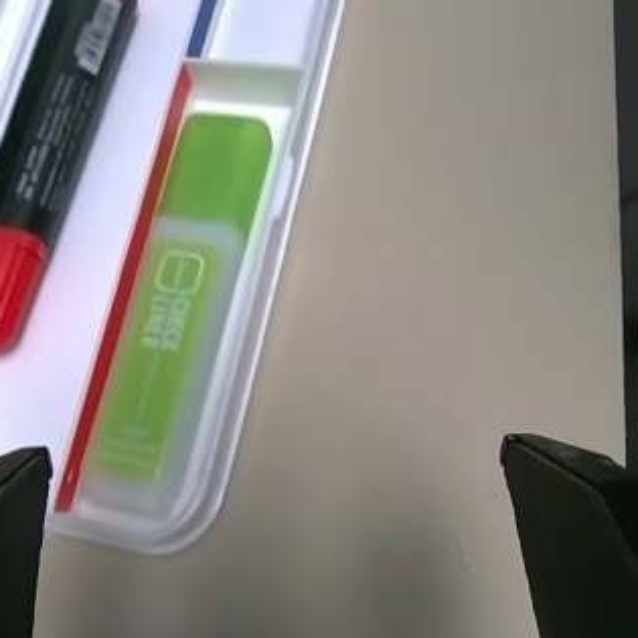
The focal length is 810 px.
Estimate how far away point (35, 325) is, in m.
0.220
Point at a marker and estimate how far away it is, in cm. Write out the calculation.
Pixel: (25, 225)
Opposite edges: (24, 148), (81, 169)
Apparent span = √((81 − 24)² + (169 − 148)²) = 61 px
Real span ≈ 1.6 cm
Depth = focal length × real span ÷ apparent span = 810 × 1.6 ÷ 61 = 21.2 cm
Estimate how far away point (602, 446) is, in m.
0.190
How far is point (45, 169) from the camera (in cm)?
22.2
